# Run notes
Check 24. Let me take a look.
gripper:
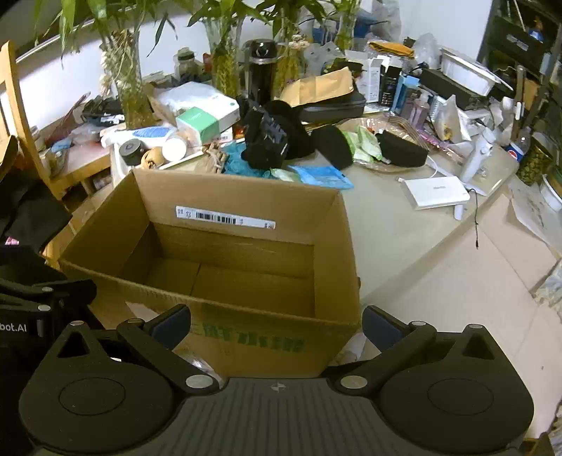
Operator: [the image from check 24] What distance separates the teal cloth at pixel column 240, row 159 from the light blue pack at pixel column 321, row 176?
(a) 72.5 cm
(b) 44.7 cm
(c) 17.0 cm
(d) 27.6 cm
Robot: c
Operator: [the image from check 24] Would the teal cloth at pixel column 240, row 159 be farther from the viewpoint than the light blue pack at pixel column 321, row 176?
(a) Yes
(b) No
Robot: b
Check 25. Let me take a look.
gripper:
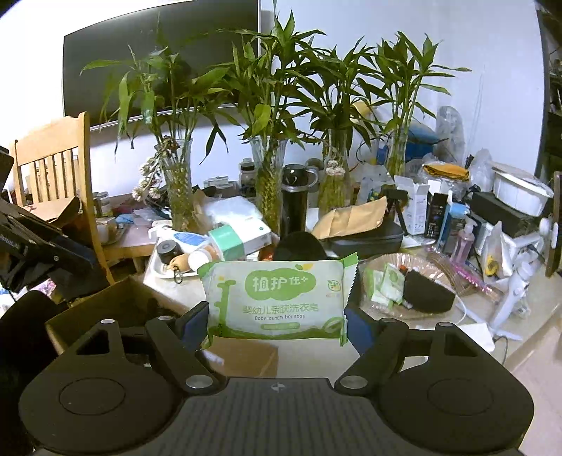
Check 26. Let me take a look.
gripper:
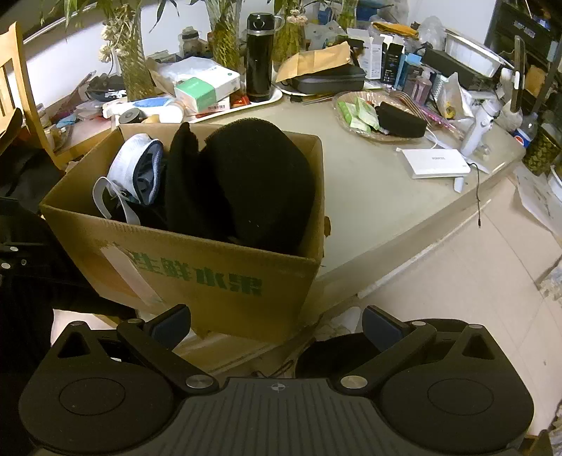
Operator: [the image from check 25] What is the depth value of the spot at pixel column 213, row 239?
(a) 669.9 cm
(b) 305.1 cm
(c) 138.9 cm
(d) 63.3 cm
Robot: d
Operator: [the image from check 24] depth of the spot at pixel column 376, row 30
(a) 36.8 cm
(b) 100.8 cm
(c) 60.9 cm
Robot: b
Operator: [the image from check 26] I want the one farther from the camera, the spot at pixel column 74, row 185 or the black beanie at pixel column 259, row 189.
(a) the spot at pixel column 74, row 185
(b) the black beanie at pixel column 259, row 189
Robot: a
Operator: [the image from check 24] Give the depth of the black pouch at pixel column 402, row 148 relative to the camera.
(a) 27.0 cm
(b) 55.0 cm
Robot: b
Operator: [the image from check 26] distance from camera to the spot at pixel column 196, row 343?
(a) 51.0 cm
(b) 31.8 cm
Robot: b
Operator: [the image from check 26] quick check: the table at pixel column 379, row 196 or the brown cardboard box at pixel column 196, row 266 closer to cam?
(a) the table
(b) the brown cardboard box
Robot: b
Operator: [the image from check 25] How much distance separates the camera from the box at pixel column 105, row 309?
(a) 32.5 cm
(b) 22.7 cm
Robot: a
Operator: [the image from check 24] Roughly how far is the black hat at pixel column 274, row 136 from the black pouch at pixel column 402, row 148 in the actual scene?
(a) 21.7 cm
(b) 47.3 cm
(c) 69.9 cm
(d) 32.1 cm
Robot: d
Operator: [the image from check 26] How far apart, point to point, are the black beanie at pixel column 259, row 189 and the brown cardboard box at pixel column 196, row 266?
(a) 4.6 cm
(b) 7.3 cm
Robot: b
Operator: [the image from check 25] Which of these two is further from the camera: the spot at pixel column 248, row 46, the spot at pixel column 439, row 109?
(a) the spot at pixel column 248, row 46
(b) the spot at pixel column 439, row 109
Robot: b
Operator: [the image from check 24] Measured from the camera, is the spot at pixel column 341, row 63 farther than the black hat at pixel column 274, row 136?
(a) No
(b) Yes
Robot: b
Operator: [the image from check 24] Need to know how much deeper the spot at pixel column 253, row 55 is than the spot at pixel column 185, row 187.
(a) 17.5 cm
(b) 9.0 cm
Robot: a
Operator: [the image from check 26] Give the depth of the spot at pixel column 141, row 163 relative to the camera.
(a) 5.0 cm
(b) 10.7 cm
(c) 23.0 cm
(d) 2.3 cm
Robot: c
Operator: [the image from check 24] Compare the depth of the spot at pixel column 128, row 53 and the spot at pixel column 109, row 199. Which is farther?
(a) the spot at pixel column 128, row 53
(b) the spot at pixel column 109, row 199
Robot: a
